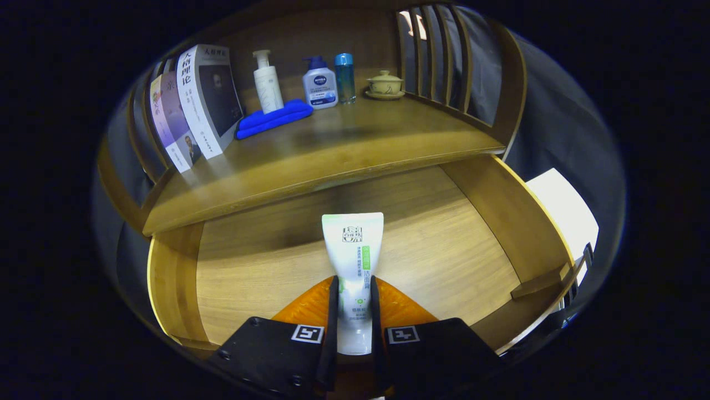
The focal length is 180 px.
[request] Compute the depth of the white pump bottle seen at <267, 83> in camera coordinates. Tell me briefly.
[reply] The camera is 21.7 cm from the white pump bottle seen at <267, 83>.
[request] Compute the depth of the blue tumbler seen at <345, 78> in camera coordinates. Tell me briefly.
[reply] The camera is 26.3 cm from the blue tumbler seen at <345, 78>.
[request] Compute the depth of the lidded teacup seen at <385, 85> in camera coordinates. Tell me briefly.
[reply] The camera is 29.0 cm from the lidded teacup seen at <385, 85>.
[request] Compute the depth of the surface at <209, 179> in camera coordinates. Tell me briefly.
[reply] The camera is 16.2 cm from the surface at <209, 179>.
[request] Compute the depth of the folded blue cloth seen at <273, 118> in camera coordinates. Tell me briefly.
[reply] The camera is 23.6 cm from the folded blue cloth seen at <273, 118>.
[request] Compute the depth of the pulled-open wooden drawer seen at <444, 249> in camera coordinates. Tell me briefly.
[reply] The camera is 20.1 cm from the pulled-open wooden drawer seen at <444, 249>.
